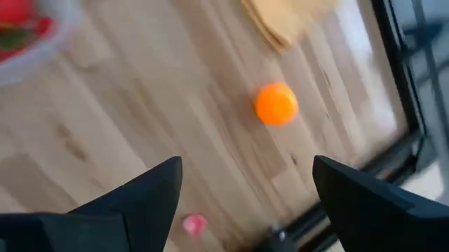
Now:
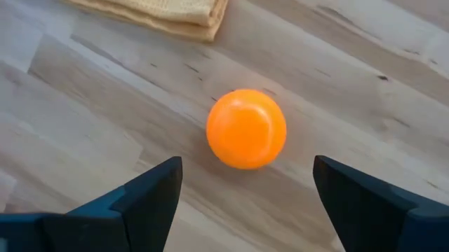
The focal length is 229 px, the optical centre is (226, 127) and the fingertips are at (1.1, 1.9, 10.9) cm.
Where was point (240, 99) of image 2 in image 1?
[281, 88]
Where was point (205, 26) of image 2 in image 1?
[283, 46]
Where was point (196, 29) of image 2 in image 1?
[278, 45]
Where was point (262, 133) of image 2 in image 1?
[287, 110]
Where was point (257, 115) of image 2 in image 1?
[289, 102]
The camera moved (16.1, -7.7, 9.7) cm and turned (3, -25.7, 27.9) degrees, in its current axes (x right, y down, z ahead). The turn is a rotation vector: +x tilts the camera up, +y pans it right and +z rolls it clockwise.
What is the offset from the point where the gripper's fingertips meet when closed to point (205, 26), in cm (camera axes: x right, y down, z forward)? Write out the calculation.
Same point in image 1: (283, 46)
Lens distortion: small
With the camera's turn undone = (283, 46) rotated by (-3, 25.7, -27.9) degrees = (352, -3)
Disparity in x = 352 - 205 = 147 px
Pixels from centre = 352 - 226 = 126 px
Depth = (focal length × move right - pixels from centre × move ahead) / disparity = (229 × 16.1 - 126 × 9.7) / 147 = (3686.9 - 1222.2) / 147 = 2464.7 / 147 = 16.8 cm
Right of the camera = (x - centre x) × depth / focal length = (205 - 226) × 16.8 / 229 = -1.5 cm
Down from the camera = (y - centre y) × depth / focal length = (26 - 127) × 16.8 / 229 = -7.4 cm
Offset = (right, down, depth) - fingertips = (-1.5, -7.4, 16.8) - (1.1, 1.9, 10.9) = (-2.6, -9.3, 5.9) cm
Between the fingers? no
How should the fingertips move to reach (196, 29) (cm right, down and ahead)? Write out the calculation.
Same point in image 1: (278, 45)
Lens distortion: small
With the camera's turn undone = (278, 45) rotated by (-3, 25.7, -27.9) degrees = (345, 0)
Disparity in x = 345 - 196 = 149 px
Pixels from centre = 345 - 226 = 119 px
Depth = (focal length × move right - pixels from centre × move ahead) / disparity = (229 × 16.1 - 119 × 9.7) / 149 = (3686.9 - 1154.3) / 149 = 2532.6 / 149 = 17.0 cm
Right of the camera = (x - centre x) × depth / focal length = (196 - 226) × 17.0 / 229 = -2.2 cm
Down from the camera = (y - centre y) × depth / focal length = (29 - 127) × 17.0 / 229 = -7.3 cm
Offset = (right, down, depth) - fingertips = (-2.2, -7.3, 17.0) - (1.1, 1.9, 10.9) = (-3.3, -9.2, 6.1) cm
Between the fingers? no
